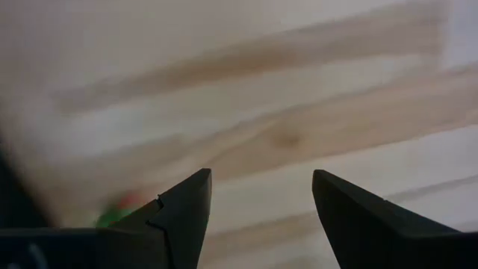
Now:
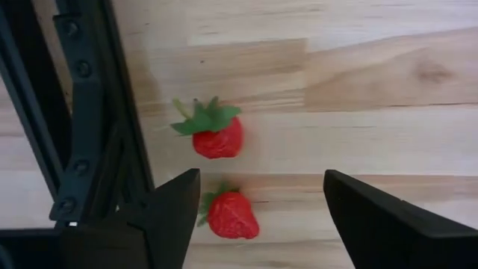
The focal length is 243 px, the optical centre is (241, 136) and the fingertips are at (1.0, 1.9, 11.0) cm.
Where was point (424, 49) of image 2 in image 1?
[278, 123]
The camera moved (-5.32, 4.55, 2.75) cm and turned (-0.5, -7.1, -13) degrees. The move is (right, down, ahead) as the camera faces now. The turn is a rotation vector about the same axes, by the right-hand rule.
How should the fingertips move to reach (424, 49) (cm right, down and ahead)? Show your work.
In image 1: (278, 123)
Lens distortion: small
Without the rotation = (278, 123) rotated by (0.5, 7.1, 13) degrees = (312, 133)
Parallax in x = 312 - 424 = -112 px
Pixels from centre = 312 - 241 = 71 px
Depth = (focal length · move right - pixels from centre · move ahead) / parallax = (243 · (-5.32) - 71 · 2.75) / (-112) = (-1292.76 - 195.25) / (-112) = -1488.01 / (-112) = 13.3 cm
Right of the camera ≈ 10.2 cm
Down from the camera ≈ -4.8 cm
From the fingertips = (right, down, depth) - fingertips = (10.2, -4.8, 13.3) - (1.0, 1.9, 11.0) = (9.2, -6.7, 2.3) cm
Between the fingers? no
